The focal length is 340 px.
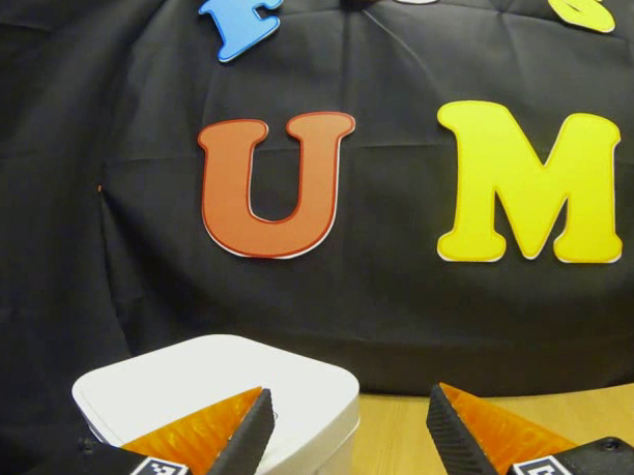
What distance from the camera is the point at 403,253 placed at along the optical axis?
19.64 inches

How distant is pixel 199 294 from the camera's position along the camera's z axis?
606mm

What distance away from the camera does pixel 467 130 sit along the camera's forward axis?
18.37 inches

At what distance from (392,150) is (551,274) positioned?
34.5 centimetres

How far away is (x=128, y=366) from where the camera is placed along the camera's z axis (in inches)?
9.67

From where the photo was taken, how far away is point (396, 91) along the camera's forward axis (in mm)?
506

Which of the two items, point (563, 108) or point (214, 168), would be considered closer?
point (563, 108)

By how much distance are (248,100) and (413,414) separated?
29.18 inches

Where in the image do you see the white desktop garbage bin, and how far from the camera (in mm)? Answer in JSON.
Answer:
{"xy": [277, 455], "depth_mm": 153}

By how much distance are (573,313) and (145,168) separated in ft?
2.867

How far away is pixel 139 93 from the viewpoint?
634mm

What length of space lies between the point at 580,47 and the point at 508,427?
75.4cm

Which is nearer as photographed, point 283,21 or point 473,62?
point 473,62

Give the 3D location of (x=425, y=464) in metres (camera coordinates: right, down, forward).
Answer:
(0.152, 0.390, 0.370)

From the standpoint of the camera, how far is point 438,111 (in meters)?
0.483

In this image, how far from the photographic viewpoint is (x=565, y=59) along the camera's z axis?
40.7cm

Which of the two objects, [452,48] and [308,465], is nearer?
[308,465]

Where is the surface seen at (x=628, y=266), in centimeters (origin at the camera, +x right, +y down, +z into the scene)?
(52.6, 4.6, 37.6)
